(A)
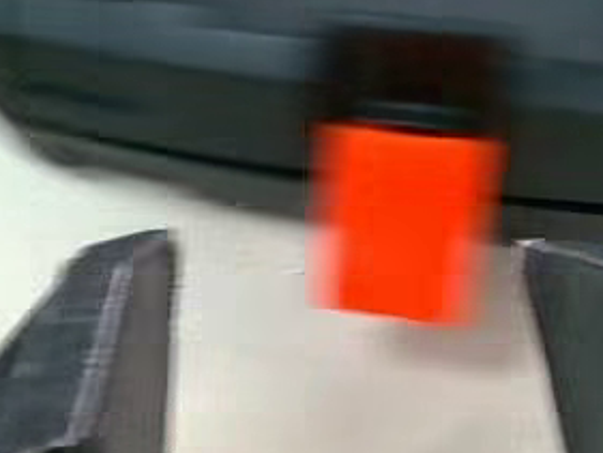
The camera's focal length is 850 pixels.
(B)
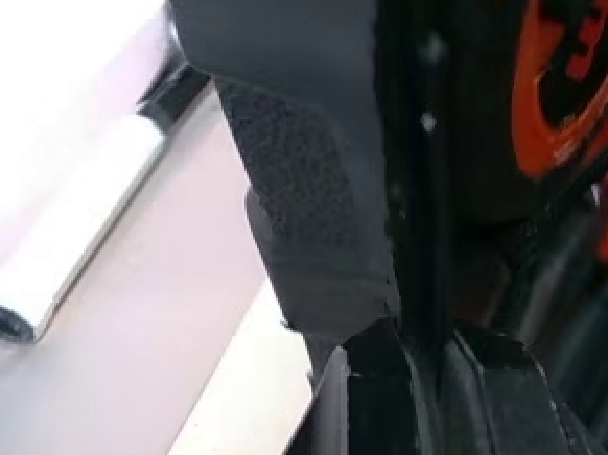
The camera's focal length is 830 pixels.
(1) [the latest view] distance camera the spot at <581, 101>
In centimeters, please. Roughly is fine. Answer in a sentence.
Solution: It's about 11 cm away.
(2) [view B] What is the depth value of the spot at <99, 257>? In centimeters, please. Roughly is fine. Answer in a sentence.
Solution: I'd estimate 27 cm.
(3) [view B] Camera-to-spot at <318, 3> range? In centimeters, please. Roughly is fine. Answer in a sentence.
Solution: That's 7 cm.
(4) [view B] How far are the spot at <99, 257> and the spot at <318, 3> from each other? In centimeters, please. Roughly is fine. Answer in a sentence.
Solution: It's about 22 cm.
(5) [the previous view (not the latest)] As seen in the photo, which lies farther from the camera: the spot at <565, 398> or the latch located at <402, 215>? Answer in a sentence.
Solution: That's the latch located at <402, 215>.
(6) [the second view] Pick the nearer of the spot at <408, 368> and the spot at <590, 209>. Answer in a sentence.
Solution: The closer one is the spot at <408, 368>.
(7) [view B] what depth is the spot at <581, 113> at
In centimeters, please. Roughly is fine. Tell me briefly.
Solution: Roughly 11 cm.
